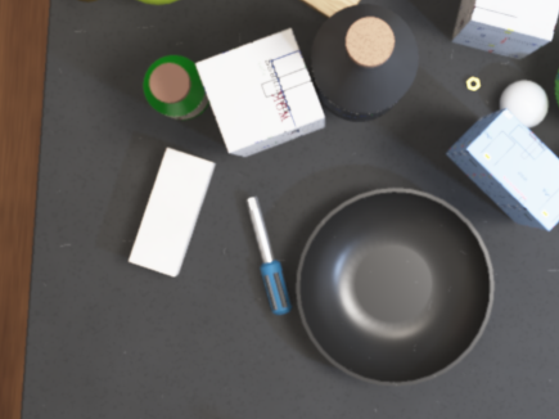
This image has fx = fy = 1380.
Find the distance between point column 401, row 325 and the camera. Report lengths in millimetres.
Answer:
1158
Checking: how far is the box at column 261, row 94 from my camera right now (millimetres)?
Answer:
971
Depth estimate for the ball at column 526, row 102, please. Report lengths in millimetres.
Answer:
1115
